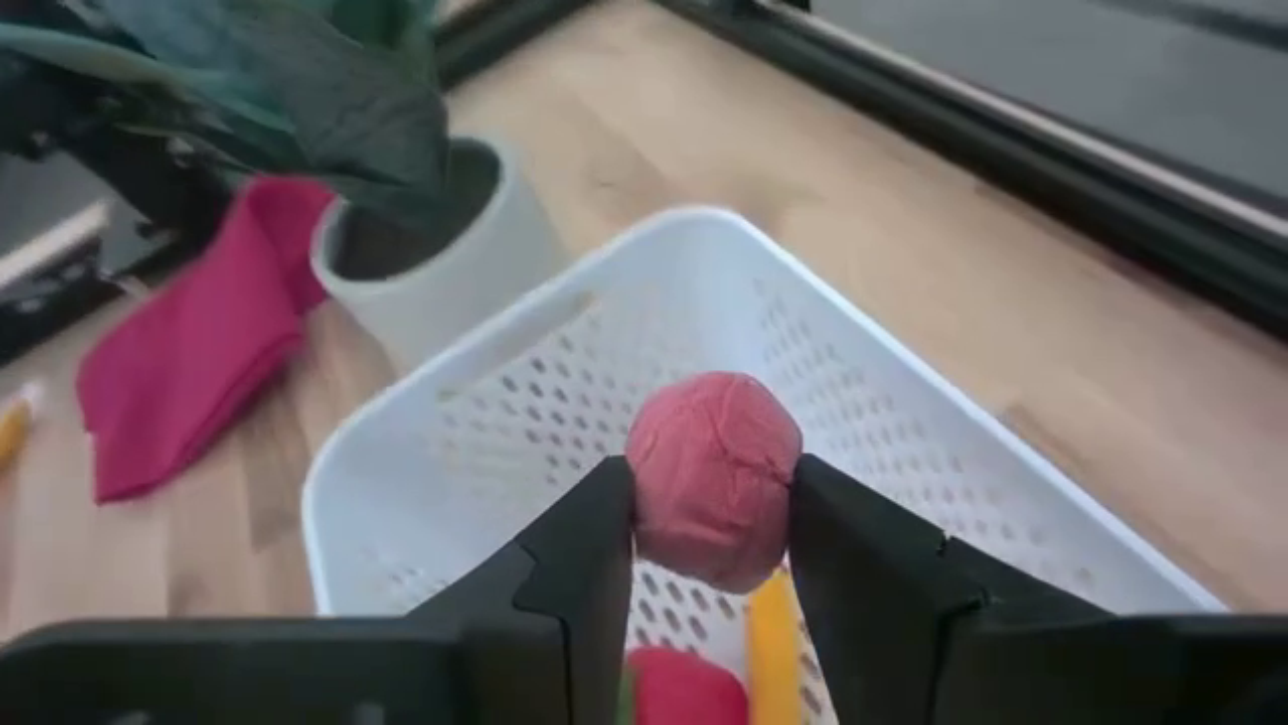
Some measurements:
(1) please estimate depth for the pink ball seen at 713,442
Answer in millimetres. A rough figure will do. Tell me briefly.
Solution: Estimated at 97 mm.
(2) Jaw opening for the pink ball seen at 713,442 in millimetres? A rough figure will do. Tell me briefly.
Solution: Something like 24 mm.
